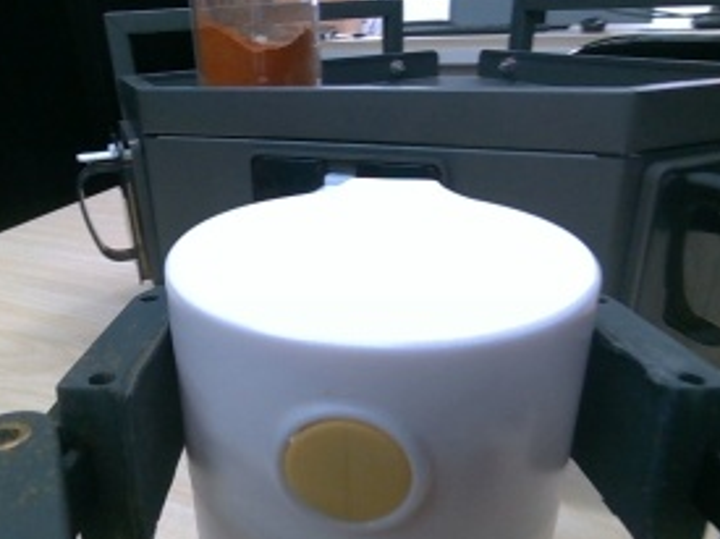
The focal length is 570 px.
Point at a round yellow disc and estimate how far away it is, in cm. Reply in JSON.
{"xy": [346, 472], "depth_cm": 6.7}
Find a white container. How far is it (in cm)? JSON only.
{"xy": [378, 404], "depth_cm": 6.4}
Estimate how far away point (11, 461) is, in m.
0.06
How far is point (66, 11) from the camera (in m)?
1.53
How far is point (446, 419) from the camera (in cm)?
6.5
